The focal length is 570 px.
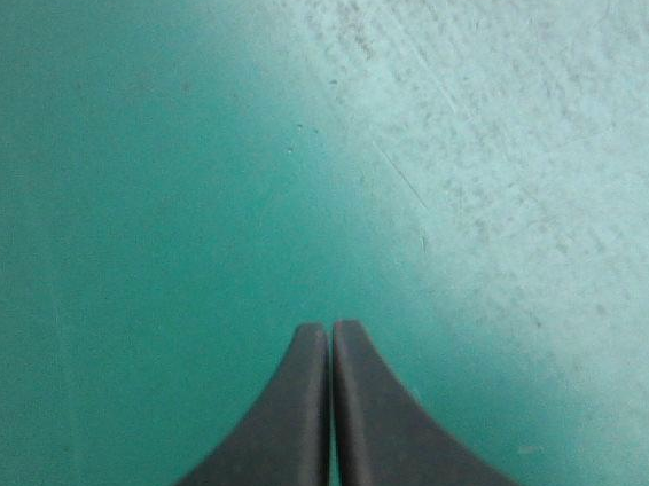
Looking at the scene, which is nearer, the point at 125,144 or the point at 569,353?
the point at 569,353

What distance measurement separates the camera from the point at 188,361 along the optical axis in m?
0.304

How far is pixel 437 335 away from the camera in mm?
267

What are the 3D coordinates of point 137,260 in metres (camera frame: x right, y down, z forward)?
(-0.107, 0.010, 0.325)

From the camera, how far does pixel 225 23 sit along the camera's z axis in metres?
0.334

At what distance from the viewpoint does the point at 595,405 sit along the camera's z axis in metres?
0.243

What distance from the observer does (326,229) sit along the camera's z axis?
293 mm

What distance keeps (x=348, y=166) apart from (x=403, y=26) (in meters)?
0.081

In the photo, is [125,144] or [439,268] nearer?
[439,268]

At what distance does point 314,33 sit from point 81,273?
0.635 ft

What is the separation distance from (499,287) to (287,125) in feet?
0.460

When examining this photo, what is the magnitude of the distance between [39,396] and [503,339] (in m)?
0.256

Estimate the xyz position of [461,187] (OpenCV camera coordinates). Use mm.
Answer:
(67, -27, 275)

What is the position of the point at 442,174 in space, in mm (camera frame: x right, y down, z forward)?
(58, -34, 279)

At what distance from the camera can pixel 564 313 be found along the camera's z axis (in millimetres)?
252

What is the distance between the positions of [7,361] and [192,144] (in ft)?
0.550

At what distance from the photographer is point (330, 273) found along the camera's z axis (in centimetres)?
28.8

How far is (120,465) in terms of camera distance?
30.6 cm

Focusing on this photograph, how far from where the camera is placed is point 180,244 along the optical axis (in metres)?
0.318

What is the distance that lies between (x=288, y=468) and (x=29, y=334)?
31.9cm
